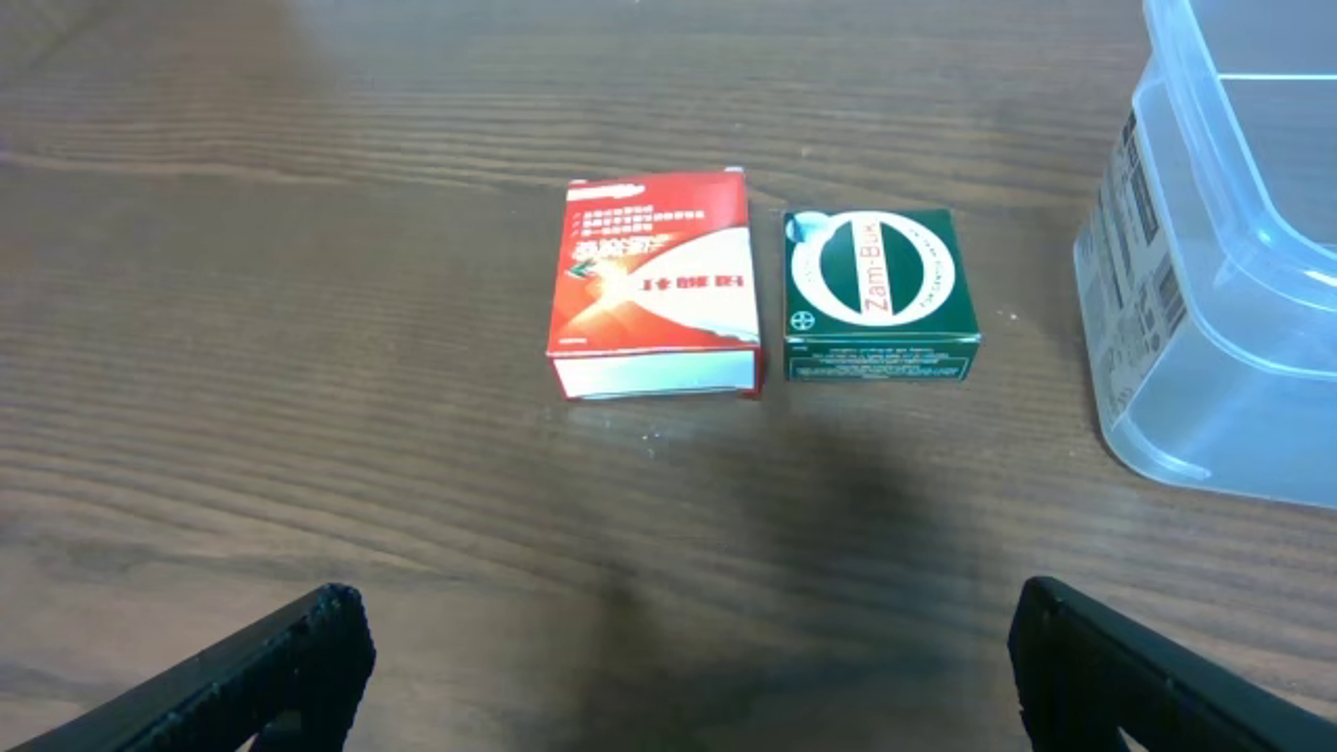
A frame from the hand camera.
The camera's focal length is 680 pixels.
1. How wide is the green box at 880,312, so I know how far to open the claw in m?
0.060 m
2. Check whether the width of the red box at 657,333 is under 0.03 m.
no
